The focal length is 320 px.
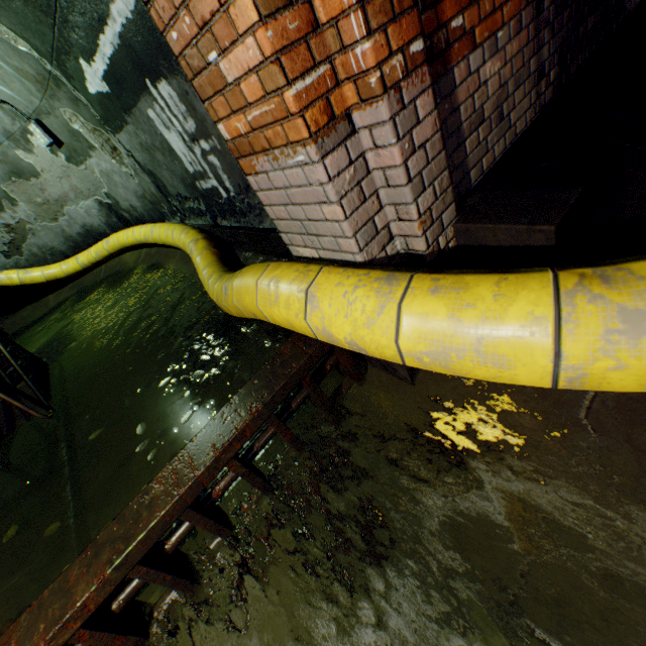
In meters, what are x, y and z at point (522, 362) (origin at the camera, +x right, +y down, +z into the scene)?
(0.64, 0.13, 1.04)

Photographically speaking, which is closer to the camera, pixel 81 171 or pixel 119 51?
pixel 119 51

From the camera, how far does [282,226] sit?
1.96 meters

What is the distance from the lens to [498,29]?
1.81 metres

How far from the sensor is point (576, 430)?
1475 mm

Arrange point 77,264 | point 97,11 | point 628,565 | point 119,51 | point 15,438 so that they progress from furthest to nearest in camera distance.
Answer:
point 77,264 → point 15,438 → point 119,51 → point 97,11 → point 628,565

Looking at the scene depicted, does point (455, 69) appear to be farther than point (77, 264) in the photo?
No

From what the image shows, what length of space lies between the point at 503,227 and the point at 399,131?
0.71m

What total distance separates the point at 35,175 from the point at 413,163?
8.99m

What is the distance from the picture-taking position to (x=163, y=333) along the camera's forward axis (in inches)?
185

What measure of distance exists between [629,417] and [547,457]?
37 centimetres

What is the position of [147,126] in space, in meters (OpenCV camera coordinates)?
(-2.14, -2.40, 3.95)

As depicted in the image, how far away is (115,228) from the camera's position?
25.4 ft

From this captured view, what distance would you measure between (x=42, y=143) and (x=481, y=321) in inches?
348

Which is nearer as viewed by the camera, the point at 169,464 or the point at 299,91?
the point at 299,91

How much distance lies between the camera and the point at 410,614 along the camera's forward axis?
4.78 ft

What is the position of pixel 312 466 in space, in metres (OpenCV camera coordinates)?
(-0.07, 0.97, 2.18)

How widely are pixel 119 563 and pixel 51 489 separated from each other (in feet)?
7.64

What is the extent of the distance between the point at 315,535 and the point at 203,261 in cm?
336

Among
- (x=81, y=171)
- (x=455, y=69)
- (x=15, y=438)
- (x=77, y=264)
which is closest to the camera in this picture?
(x=455, y=69)

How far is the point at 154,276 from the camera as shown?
6.34 meters

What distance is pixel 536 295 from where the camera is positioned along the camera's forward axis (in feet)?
3.33

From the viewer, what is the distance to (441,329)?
1.15 meters
